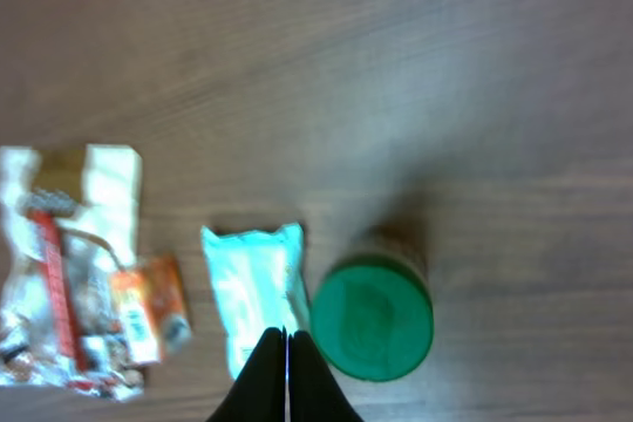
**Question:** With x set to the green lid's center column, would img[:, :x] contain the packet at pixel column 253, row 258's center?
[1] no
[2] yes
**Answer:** [2]

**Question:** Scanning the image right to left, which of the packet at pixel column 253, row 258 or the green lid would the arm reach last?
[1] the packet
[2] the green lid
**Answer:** [1]

